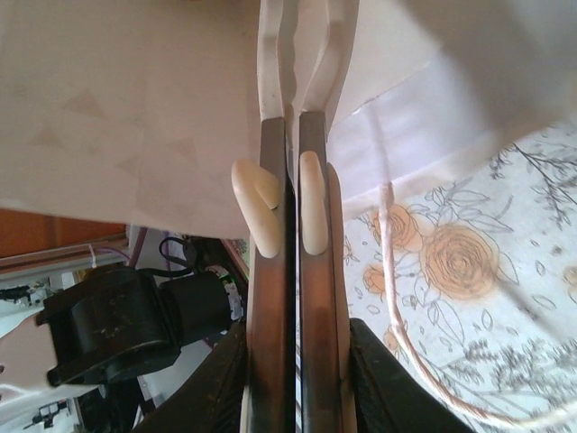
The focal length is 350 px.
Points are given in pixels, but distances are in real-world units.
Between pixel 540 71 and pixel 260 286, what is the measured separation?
0.143 meters

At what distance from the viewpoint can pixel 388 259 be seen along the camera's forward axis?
0.211m

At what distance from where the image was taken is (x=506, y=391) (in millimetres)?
169

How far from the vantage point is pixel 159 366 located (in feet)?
0.953

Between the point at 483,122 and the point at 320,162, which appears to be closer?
the point at 320,162

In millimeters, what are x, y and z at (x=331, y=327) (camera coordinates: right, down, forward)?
(9, 23, 76)

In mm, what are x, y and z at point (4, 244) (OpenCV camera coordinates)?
(-443, 39, 538)

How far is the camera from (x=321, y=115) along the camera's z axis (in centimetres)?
9.5

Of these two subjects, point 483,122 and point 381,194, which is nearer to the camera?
point 483,122

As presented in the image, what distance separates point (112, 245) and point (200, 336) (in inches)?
15.79

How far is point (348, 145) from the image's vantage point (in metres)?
0.222

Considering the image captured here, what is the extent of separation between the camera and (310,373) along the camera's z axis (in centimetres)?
7.5

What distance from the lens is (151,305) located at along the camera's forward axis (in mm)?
281

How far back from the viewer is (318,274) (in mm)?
81

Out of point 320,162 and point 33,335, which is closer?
point 320,162

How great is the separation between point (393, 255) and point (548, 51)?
120 mm

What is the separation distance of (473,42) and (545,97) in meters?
0.040

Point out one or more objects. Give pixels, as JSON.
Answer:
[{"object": "thin cord handle", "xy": [389, 271]}]
